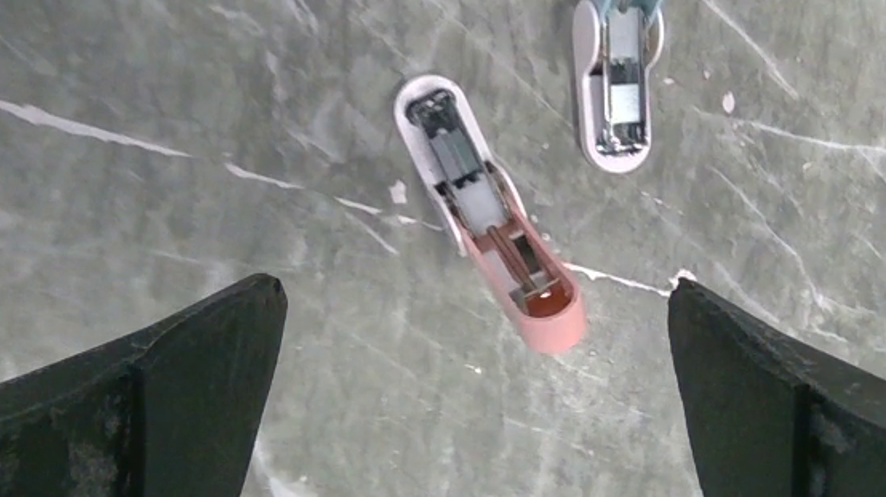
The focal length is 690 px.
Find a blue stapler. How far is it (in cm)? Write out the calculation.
Location: (618, 16)
Opposite edges: (580, 2), (662, 21)
Size in pixels = √((662 − 580)² + (21 − 2)²) = 84 px
True size ≈ 3.1 cm
Depth = focal length × true size / size in pixels = 690 × 3.1 / 84 = 25.5 cm
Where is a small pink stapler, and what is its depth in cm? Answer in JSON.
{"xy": [470, 189], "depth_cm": 25.2}
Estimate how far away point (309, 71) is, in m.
0.25
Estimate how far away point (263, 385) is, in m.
0.14
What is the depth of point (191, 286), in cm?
24.9
